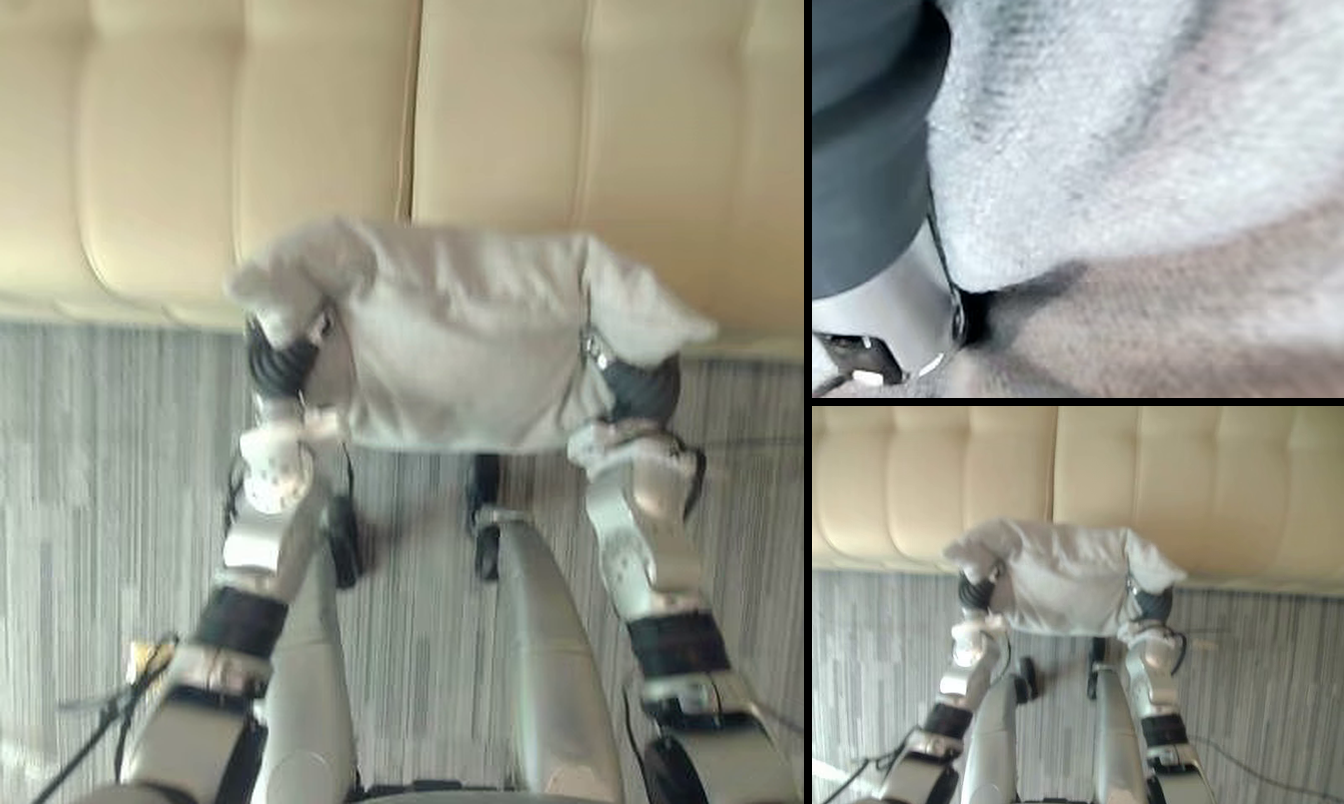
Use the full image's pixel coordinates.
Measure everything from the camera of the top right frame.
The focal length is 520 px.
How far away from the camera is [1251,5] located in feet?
0.22

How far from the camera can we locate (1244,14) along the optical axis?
0.07 metres

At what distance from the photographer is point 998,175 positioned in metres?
0.07

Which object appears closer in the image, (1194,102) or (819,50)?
(819,50)

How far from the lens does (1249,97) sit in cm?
7.0

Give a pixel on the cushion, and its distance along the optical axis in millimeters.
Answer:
[1218, 134], 73 millimeters

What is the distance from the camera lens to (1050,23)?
2.60 inches

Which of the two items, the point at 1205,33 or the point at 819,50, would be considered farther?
the point at 1205,33

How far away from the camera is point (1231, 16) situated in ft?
0.22

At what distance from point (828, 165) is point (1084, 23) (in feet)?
0.12

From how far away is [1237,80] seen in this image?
7.0 cm

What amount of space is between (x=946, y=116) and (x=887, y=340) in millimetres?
36

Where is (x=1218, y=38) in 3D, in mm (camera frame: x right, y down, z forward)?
(17, -20, 69)

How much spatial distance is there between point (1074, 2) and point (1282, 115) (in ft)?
0.10

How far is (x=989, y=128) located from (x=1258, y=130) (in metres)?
0.03

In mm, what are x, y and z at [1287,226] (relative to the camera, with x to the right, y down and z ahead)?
(26, 3, 74)

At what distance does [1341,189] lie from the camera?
0.231ft
